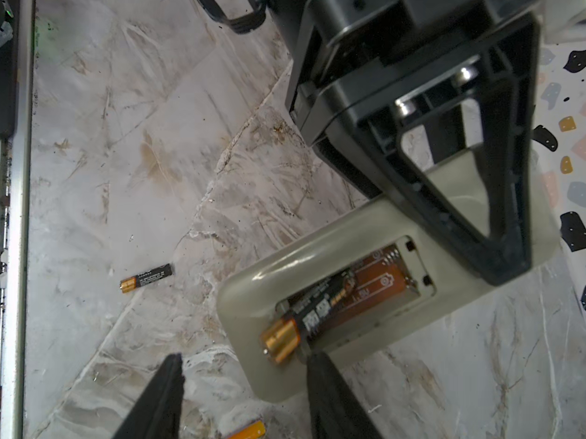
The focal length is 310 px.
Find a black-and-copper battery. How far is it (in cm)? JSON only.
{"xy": [302, 320], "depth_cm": 11.8}
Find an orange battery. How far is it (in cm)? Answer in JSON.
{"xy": [252, 431], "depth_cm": 27.2}
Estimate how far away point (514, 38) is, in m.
0.10
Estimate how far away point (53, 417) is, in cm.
23.5
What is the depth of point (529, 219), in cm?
10.8
